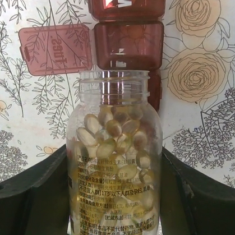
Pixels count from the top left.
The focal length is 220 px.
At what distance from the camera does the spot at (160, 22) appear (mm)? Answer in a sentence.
I'd estimate 117 millimetres.
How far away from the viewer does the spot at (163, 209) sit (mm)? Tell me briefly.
Depth: 111 millimetres.
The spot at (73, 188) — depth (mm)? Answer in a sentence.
The spot at (73, 188) sits about 108 millimetres away.
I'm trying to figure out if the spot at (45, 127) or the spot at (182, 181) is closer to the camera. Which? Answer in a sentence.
The closer one is the spot at (182, 181).
